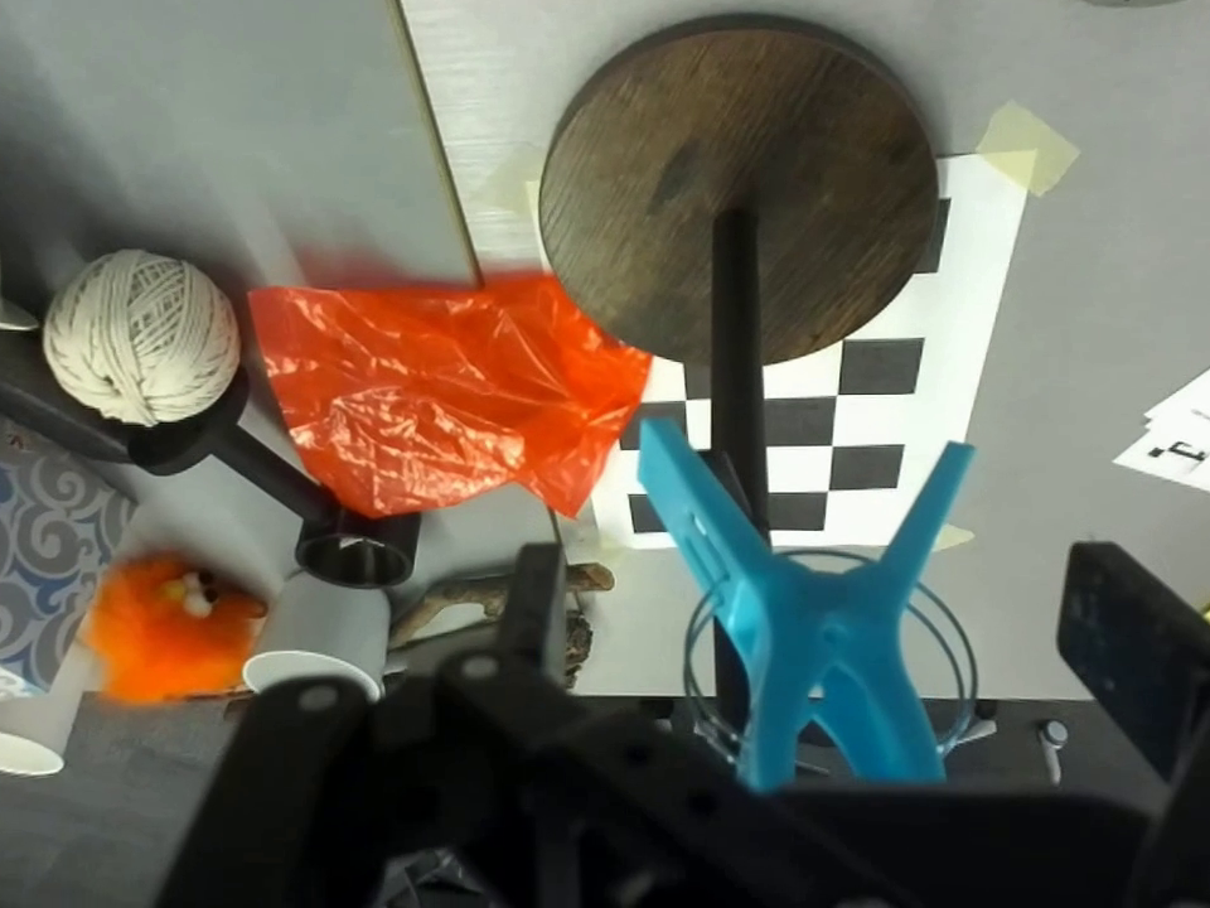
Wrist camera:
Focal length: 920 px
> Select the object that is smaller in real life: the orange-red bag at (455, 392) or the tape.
The tape
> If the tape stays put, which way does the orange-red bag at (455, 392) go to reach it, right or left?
Right
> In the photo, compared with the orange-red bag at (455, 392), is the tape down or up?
Up
